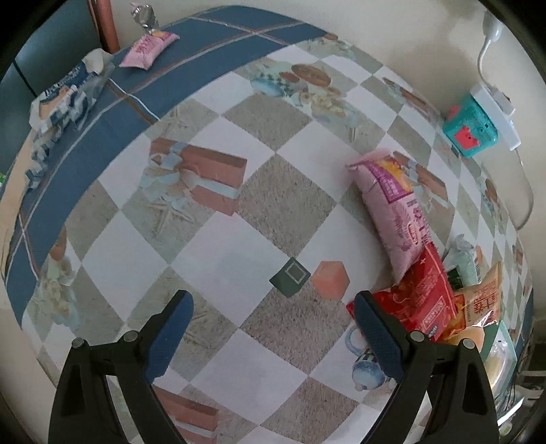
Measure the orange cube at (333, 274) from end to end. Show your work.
Real size ≈ 3.0 cm
Edges: (321, 296), (341, 261)
Apparent size = sqrt((341 - 321)^2 + (296 - 261)^2) = 40 px
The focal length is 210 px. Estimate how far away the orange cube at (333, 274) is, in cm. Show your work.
Distance = focal length * real size / apparent size = 210 * 3.0 / 40 = 15.8 cm
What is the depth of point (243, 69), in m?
0.19
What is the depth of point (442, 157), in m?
0.21
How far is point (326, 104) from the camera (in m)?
0.19
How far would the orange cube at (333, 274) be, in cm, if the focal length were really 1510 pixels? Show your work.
Distance = focal length * real size / apparent size = 1510 * 3.0 / 40 = 113.2 cm
